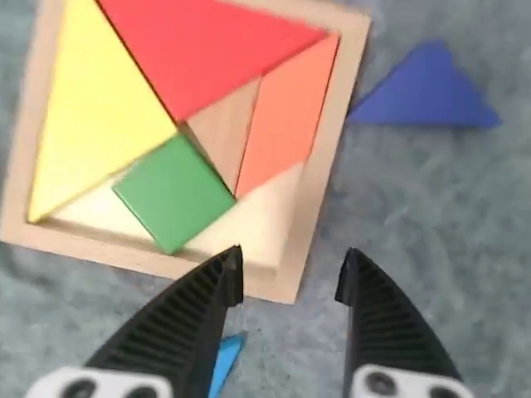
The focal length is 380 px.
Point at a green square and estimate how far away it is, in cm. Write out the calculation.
Location: (173, 195)
Opposite edges: (144, 156), (203, 229)
Size in the image = sqrt((203 - 144)^2 + (229 - 156)^2) = 94 px
Actual size: about 3.8 cm
Distance = focal length * actual size / size in the image = 380 * 3.8 / 94 = 15.4 cm
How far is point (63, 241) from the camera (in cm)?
15.4
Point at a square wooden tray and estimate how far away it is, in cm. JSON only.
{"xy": [330, 115], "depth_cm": 15.0}
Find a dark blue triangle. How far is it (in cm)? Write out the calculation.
Location: (423, 92)
Opposite edges: (423, 125), (426, 41)
Size in the image = sqrt((426 - 423)^2 + (125 - 41)^2) = 84 px
Actual size: about 3.2 cm
Distance = focal length * actual size / size in the image = 380 * 3.2 / 84 = 14.5 cm
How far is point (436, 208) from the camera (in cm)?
16.3
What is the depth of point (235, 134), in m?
0.152
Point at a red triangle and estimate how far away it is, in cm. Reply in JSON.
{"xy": [198, 46], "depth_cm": 14.5}
